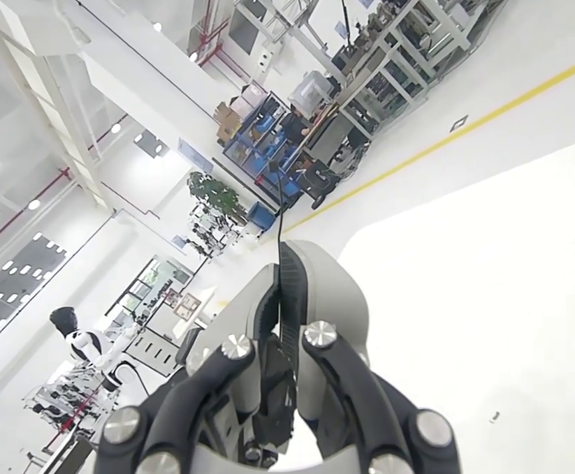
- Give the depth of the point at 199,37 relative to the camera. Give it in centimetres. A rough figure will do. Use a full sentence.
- In camera coordinates, the point at 199,37 has a depth of 672 cm.
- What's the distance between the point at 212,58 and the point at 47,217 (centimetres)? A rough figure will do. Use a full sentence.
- A straight line from the point at 212,58 to the point at 47,217 would be 484 cm long.
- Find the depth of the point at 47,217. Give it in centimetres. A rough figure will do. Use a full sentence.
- The depth of the point at 47,217 is 644 cm.
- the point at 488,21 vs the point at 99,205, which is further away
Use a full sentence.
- Of the two, the point at 488,21 and the point at 99,205, the farther is the point at 99,205.
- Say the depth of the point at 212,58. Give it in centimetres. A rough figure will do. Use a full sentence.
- The camera is separated from the point at 212,58 by 685 cm.
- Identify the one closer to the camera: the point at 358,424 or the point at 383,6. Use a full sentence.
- Comparing the point at 358,424 and the point at 383,6, the smaller distance from the camera belongs to the point at 358,424.
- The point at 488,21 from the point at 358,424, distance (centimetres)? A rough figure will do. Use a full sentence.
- The segment joining the point at 488,21 and the point at 358,424 has a length of 464 cm.
